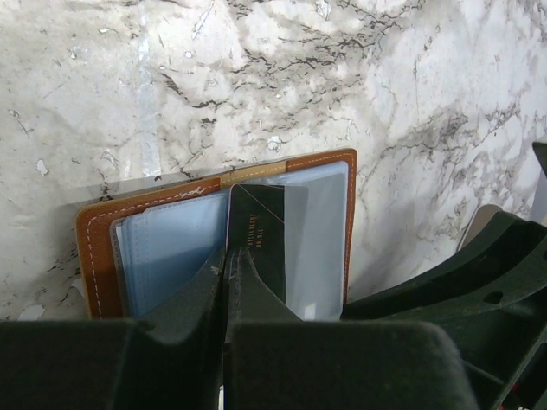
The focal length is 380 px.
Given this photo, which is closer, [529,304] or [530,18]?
[529,304]

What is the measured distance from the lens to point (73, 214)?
0.390ft

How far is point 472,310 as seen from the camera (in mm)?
195

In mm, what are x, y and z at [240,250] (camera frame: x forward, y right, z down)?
(139, -13, 17)

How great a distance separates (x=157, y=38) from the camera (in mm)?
126

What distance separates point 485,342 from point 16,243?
0.221 metres

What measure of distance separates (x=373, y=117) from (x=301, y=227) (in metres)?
0.091

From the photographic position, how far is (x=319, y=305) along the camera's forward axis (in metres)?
0.210

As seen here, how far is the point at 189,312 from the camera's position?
0.081m

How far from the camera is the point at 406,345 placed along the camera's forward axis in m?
0.033

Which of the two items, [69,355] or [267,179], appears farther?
[267,179]

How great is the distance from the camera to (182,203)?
0.444ft

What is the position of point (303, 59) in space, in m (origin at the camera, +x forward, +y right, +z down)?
(0.178, 0.014, -0.068)

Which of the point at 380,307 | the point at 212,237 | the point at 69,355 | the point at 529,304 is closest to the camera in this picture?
the point at 69,355

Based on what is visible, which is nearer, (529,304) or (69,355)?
(69,355)

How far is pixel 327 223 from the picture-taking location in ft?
0.652

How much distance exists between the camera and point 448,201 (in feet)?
1.123

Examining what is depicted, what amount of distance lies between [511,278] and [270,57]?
16.1 centimetres

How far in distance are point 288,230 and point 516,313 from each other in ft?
0.409

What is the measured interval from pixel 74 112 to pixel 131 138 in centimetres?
2.1

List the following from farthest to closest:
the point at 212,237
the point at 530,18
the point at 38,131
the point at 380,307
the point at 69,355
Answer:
1. the point at 530,18
2. the point at 380,307
3. the point at 212,237
4. the point at 38,131
5. the point at 69,355

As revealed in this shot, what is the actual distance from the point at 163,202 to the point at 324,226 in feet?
0.304

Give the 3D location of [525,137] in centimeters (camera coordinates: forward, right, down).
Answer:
(46.8, 30.1, -8.0)
